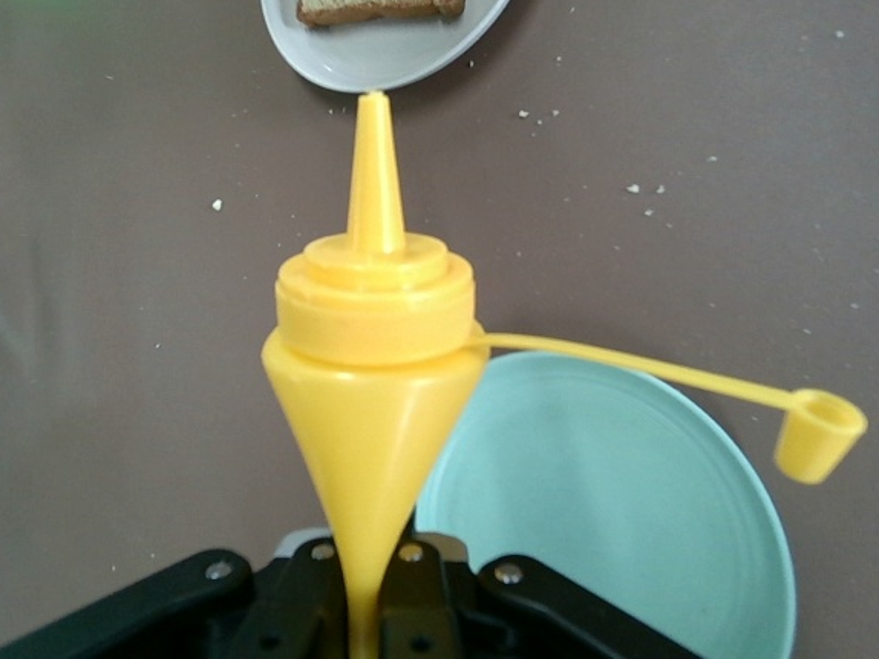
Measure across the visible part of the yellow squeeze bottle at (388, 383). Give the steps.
True span ~ 3.8 cm
Opposite edges: (268, 339), (459, 410)
Span in pixels = sqrt((459 - 268)**2 + (410 - 339)**2) = 204 px
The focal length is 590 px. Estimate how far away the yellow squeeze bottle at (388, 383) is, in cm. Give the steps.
Distance from the camera = focal length * true span / span in pixels = 590 * 3.8 / 204 = 11.0 cm
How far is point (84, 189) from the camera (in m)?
0.519
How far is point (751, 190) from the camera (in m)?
0.275
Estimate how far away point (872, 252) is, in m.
0.252
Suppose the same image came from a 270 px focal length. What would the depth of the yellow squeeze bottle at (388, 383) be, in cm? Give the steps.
Distance from the camera = focal length * true span / span in pixels = 270 * 3.8 / 204 = 5.0 cm
